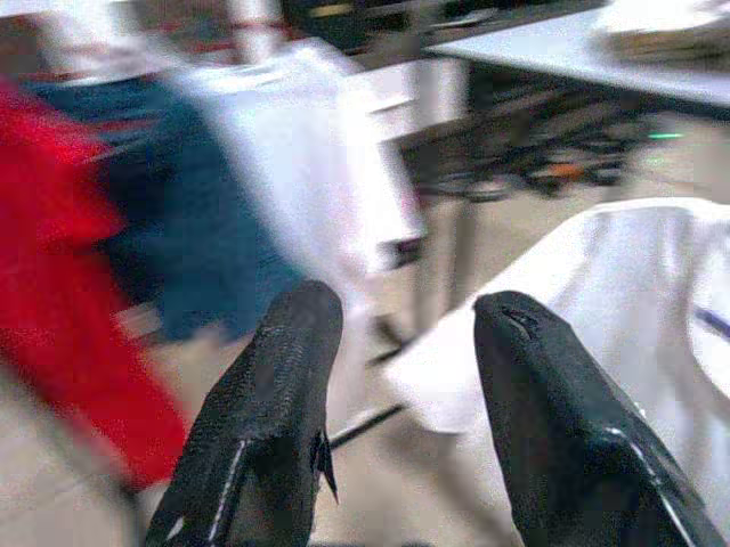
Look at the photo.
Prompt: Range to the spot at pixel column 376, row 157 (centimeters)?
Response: About 58 cm

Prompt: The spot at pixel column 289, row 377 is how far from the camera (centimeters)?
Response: About 7 cm

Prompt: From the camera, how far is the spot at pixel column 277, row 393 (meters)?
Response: About 0.06 m

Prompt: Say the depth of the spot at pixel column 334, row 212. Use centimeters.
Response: About 62 cm

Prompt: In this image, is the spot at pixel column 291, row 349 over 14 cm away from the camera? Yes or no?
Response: No

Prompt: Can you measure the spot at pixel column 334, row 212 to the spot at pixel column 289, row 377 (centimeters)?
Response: About 57 cm

